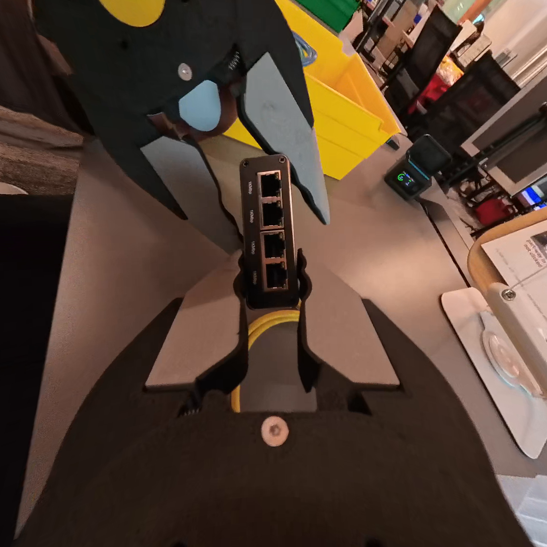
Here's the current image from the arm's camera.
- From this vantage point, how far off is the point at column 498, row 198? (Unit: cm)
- About 314.5 centimetres
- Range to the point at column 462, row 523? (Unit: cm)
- About 3.8 centimetres
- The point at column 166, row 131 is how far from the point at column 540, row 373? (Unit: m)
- About 0.398 metres
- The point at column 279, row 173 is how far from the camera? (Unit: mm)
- About 124 millimetres
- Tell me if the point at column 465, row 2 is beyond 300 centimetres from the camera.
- Yep
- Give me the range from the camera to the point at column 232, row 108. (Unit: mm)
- About 147 millimetres
